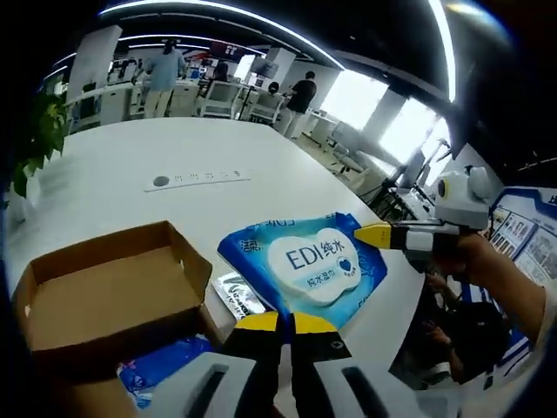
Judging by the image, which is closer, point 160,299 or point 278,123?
point 160,299

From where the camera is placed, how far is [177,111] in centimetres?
194.9

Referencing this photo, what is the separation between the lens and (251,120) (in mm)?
2665

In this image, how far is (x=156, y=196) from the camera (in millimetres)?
310

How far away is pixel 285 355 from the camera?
21.1 cm

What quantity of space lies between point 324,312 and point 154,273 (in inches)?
7.59

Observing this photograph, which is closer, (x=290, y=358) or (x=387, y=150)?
(x=290, y=358)

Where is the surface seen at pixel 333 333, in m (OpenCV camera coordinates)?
(0.023, 0.052, 0.077)

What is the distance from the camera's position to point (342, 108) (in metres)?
3.805

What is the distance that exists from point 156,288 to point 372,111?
4766mm

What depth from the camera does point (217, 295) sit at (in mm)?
239

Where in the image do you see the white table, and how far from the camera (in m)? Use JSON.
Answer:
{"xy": [173, 157], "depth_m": 0.427}

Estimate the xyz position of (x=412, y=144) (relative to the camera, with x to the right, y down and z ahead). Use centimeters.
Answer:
(269.9, -178.5, 298.9)

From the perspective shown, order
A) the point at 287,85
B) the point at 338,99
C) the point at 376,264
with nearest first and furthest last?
the point at 376,264
the point at 338,99
the point at 287,85

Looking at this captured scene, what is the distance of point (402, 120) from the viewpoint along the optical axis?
116.95 inches

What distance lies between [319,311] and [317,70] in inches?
234.49

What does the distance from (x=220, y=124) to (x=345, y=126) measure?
147.96 inches

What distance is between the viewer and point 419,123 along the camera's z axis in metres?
2.709

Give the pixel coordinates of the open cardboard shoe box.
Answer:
(110, 296)
